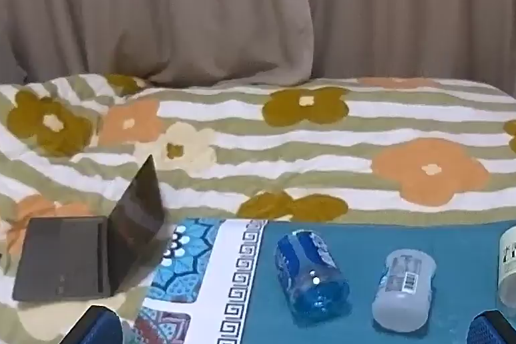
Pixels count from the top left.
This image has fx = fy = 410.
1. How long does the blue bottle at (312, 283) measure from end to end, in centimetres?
10.6 centimetres.
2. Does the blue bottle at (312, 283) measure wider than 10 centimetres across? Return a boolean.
False
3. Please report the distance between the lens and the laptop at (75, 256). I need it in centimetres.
76.2 centimetres.
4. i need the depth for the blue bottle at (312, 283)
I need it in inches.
16.7 inches.
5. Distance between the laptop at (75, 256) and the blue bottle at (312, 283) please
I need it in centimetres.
58.7 centimetres.
